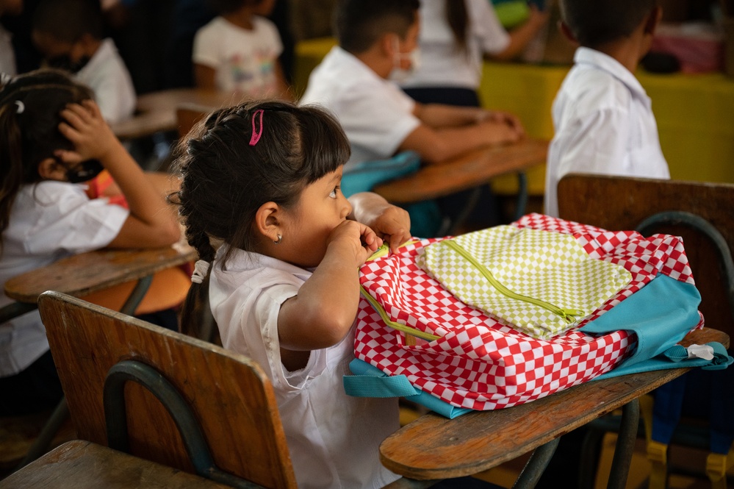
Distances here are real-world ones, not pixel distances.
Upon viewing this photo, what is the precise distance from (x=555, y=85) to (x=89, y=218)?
265 cm

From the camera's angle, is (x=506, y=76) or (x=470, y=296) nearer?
(x=470, y=296)

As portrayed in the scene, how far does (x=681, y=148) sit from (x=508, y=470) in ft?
6.33

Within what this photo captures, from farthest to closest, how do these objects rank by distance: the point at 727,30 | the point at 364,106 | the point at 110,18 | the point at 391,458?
the point at 110,18, the point at 727,30, the point at 364,106, the point at 391,458

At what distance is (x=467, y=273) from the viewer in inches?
48.3

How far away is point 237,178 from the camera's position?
1212 mm

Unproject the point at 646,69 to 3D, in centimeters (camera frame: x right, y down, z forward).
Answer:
(132, -83, 366)

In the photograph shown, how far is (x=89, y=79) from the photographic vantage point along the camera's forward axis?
12.4 feet

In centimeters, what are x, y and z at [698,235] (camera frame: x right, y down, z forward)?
(64, -2, 150)

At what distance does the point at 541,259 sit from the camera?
127 centimetres

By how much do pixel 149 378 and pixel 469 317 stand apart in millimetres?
473

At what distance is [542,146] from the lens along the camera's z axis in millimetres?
2699

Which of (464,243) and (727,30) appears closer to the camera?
(464,243)

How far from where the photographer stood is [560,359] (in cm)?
106

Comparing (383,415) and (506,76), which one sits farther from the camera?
(506,76)

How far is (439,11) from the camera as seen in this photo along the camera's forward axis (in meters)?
3.51

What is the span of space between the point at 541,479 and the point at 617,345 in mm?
913

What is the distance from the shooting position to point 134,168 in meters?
1.94

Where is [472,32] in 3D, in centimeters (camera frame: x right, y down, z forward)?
(50, -100, 366)

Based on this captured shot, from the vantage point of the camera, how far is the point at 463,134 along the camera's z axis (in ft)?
8.91

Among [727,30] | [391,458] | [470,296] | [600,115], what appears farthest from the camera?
[727,30]

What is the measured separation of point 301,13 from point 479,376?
4.37 m

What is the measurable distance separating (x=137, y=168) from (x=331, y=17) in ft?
11.1
